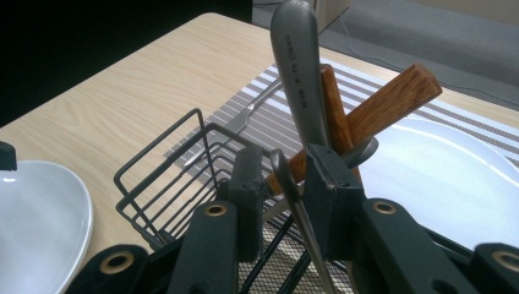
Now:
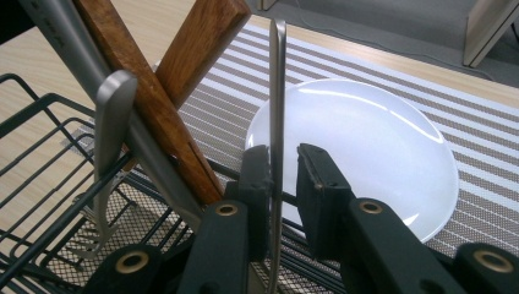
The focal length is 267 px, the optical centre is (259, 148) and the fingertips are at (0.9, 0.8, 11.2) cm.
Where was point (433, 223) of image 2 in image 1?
out of view
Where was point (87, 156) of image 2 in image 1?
[213, 174]
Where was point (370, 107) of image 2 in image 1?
[451, 148]
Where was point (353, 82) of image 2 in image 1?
[431, 122]
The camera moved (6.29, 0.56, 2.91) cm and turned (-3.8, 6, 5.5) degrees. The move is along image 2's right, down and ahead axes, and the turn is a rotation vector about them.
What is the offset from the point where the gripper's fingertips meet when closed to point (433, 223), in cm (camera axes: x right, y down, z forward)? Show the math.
In image 1: out of view, so can't triangulate
Depth ≈ 22.0 cm
Right of the camera ≈ 14.6 cm
Down from the camera ≈ 6.3 cm
From the fingertips = (right, down, depth) - fingertips = (14.6, 6.3, 22.0) - (0.9, 0.8, 11.2) = (13.7, 5.5, 10.8) cm
Between the fingers? no
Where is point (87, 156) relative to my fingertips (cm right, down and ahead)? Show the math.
In image 1: (213, 174)
Lens distortion: small
Corrected for the turn = (213, 174) rotated by (3.8, -6, -5.5) degrees = (186, 162)
Shift in x = 186 - 87 = 99 px
Pixels from centre = 186 - 259 = -73 px
Depth = (focal length * move right - pixels from centre * move ahead) / shift = (267 * 6.29 - (-73) * 2.91) / 99 = (1679.43 - (-212.43)) / 99 = 1891.86 / 99 = 19.1 cm
Right of the camera = (x - centre x) * depth / focal length = (87 - 259) * 19.1 / 267 = -12.3 cm
Down from the camera = (y - centre y) * depth / focal length = (156 - 148) * 19.1 / 267 = 0.6 cm
From the fingertips = (right, down, depth) - fingertips = (-12.3, 0.6, 19.1) - (0.9, 0.8, 11.2) = (-13.2, -0.2, 7.9) cm
Between the fingers? no
